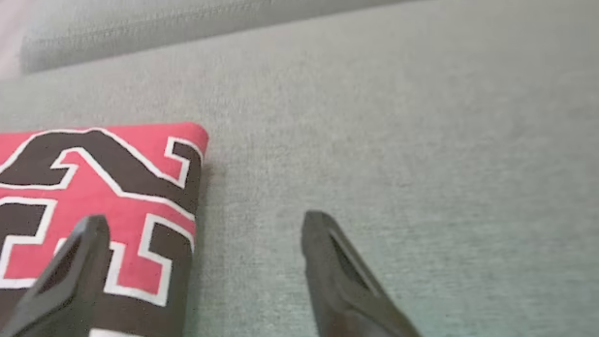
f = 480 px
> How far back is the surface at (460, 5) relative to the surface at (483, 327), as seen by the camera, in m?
It's 0.17 m farther away.
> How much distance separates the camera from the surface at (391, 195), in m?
0.18 m, roughly.
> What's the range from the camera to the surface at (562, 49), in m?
It's 0.25 m away.
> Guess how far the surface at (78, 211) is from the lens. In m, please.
Roughly 0.13 m from the viewpoint.
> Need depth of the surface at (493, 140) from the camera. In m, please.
Roughly 0.20 m.
